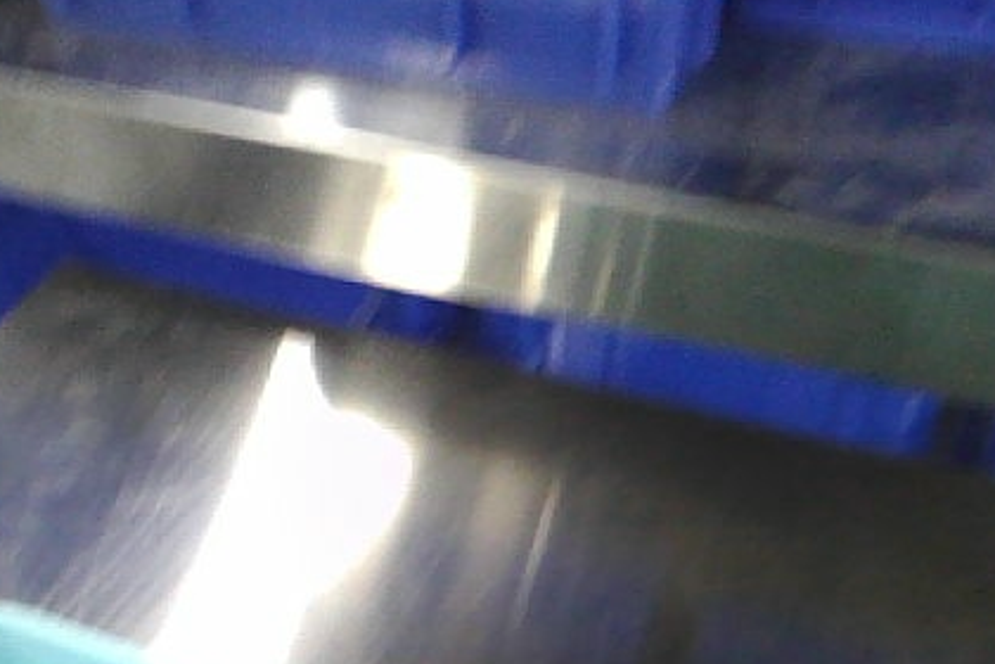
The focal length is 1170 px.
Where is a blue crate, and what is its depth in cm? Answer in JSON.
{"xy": [557, 13], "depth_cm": 46.9}
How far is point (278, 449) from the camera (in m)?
0.511
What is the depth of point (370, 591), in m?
0.453
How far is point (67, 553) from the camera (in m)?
0.475
